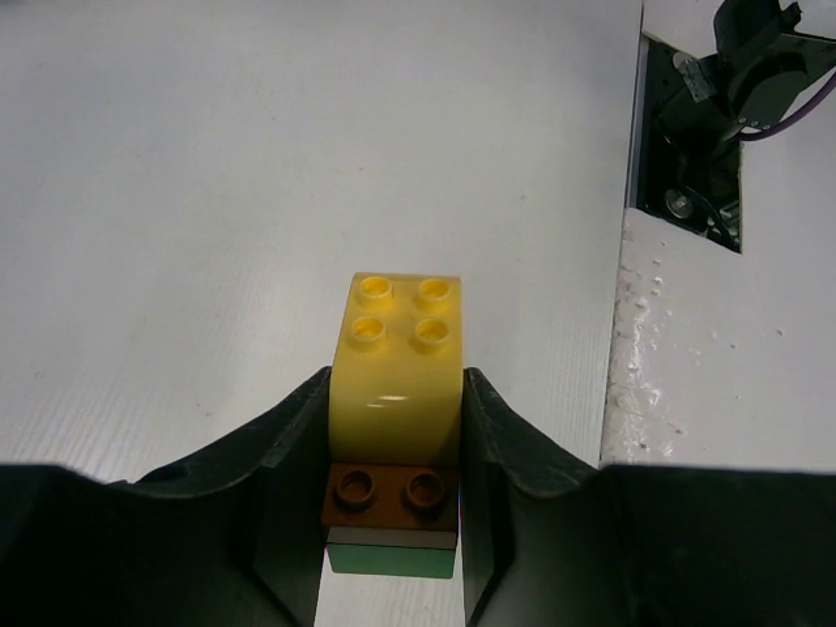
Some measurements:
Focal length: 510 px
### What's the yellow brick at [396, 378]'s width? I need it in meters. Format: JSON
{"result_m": 0.030}

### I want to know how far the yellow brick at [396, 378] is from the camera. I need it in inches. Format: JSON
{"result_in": 4.7}

